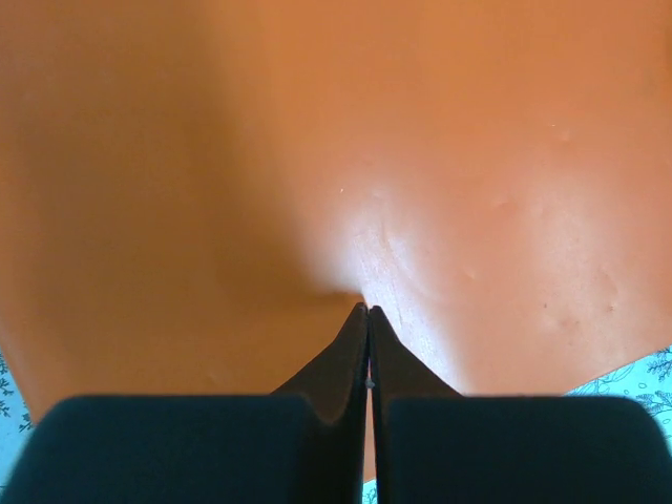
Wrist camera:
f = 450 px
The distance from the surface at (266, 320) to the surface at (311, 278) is 2.1 cm.
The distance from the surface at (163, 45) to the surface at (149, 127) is 2.5 cm.
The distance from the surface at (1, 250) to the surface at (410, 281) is 12.8 cm.
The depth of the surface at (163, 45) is 14.2 cm.
